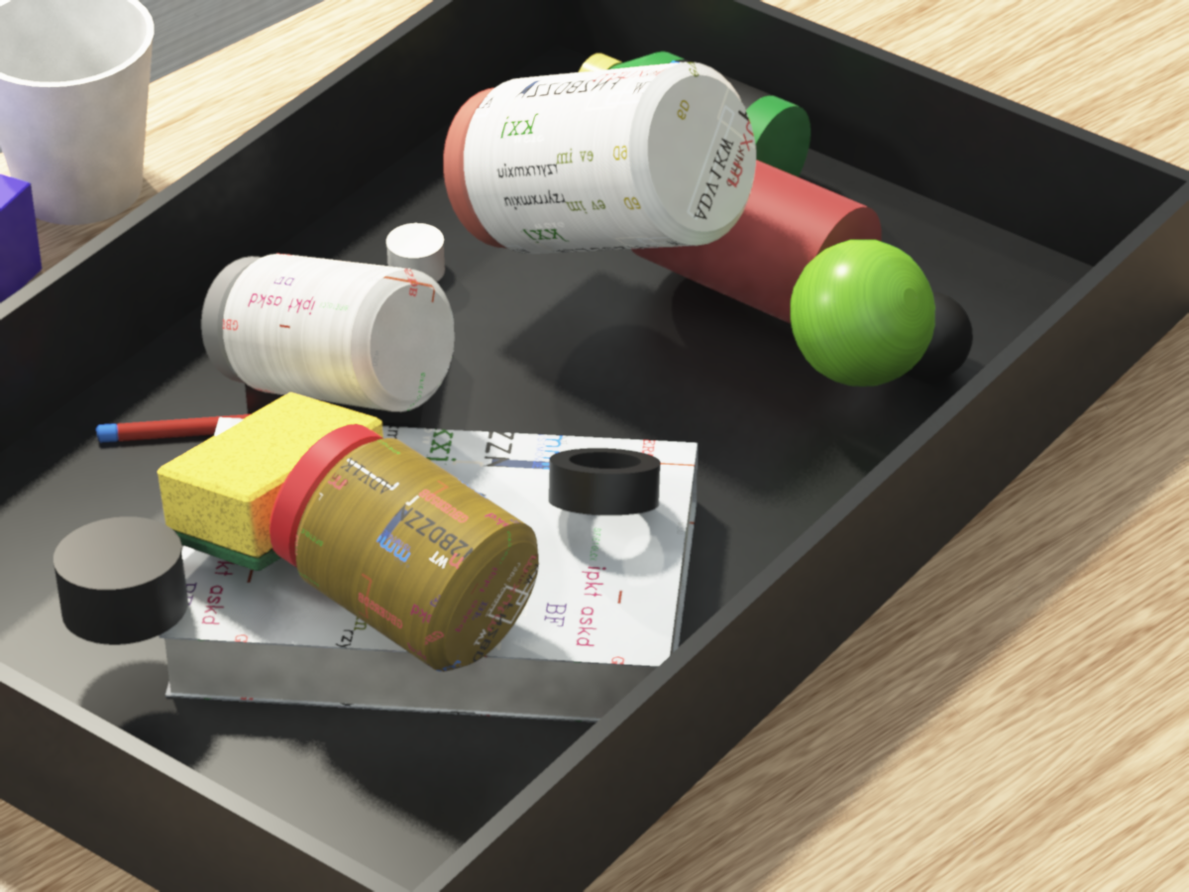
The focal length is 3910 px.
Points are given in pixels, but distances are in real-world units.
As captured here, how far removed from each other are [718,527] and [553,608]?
0.124m

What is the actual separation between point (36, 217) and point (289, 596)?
369 millimetres

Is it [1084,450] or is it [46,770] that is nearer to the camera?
[46,770]

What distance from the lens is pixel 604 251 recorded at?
195.2cm

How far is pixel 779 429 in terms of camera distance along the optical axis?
1.842 meters

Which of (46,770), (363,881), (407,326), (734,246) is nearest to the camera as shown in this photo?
(363,881)

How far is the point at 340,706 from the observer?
5.576 ft

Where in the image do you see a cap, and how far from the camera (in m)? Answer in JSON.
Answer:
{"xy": [121, 580], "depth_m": 1.663}

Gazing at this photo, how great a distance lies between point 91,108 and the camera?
1927 mm

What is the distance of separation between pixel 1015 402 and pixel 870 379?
0.226 feet

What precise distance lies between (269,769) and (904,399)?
0.378 metres

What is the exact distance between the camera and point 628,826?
1627mm

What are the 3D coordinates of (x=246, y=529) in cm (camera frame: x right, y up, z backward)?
(-14.9, -3.6, -167.6)

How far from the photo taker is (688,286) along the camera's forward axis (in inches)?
75.93

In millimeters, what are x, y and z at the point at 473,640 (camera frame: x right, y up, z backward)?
(-51, -82, -1647)

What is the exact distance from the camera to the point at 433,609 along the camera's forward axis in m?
1.616

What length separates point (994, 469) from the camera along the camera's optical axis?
70.58 inches
